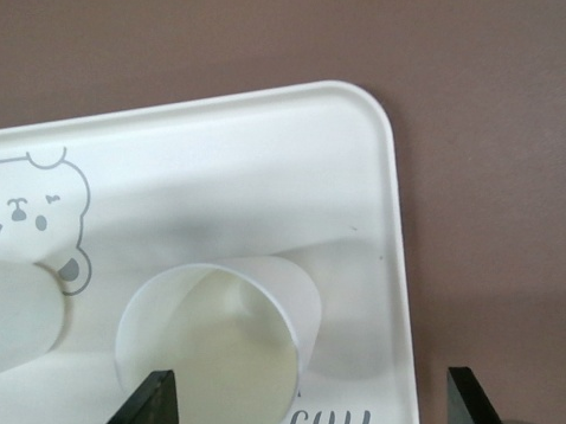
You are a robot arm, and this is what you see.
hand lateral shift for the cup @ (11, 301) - 17.0 cm to the left
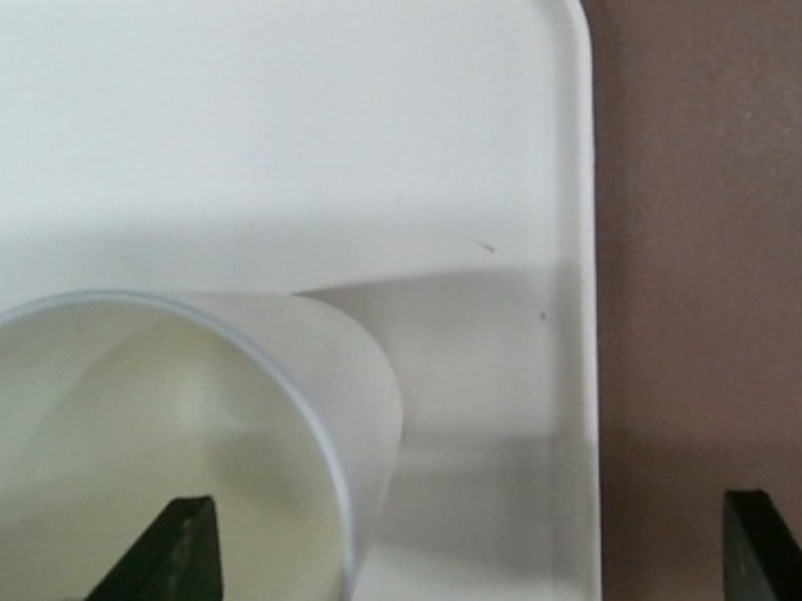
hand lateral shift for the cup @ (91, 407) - 8.2 cm to the left
